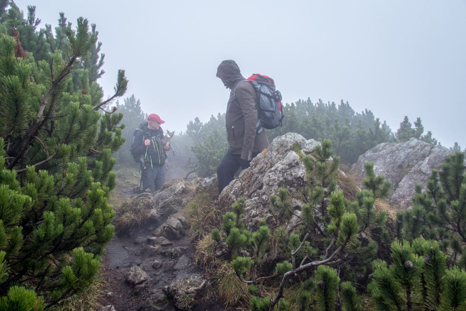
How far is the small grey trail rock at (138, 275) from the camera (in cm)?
301.2
